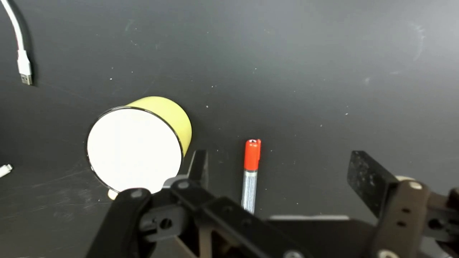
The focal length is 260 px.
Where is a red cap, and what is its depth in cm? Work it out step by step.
Pixel: (252, 143)
Edges: (251, 169), (253, 139)
Size in the image = √((253 - 251)² + (169 - 139)²) = 30 px
Actual size ≈ 3.9 cm
Distance = focal length × actual size / size in the image = 260 × 3.9 / 30 = 33.8 cm
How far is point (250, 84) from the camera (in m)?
0.320
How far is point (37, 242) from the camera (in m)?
0.401
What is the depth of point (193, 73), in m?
0.318
